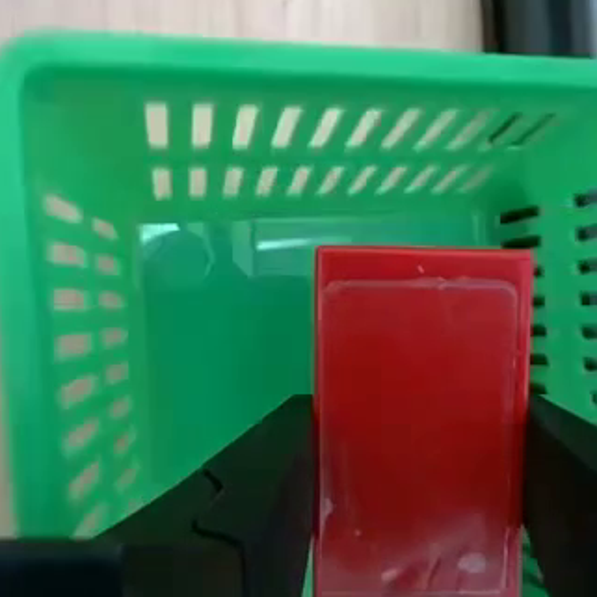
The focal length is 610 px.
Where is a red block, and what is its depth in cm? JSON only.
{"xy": [419, 309], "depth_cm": 9.1}
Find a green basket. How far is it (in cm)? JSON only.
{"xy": [192, 157], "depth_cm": 10.8}
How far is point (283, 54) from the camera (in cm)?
8.5
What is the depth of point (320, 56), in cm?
8.7
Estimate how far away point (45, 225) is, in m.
0.087
